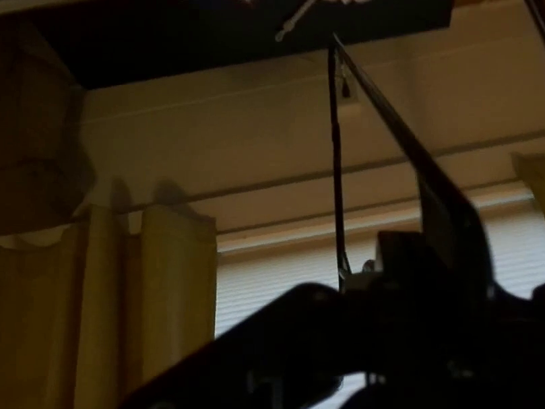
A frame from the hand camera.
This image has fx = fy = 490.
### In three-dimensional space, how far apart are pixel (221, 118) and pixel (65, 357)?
2.7 feet.

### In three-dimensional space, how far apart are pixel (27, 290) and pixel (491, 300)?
4.4 feet.

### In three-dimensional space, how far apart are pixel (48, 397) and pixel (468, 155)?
3.7 feet.

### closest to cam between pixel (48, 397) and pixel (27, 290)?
Pixel (48, 397).

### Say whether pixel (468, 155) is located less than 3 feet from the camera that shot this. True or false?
False.

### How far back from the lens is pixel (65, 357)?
3.6 feet.

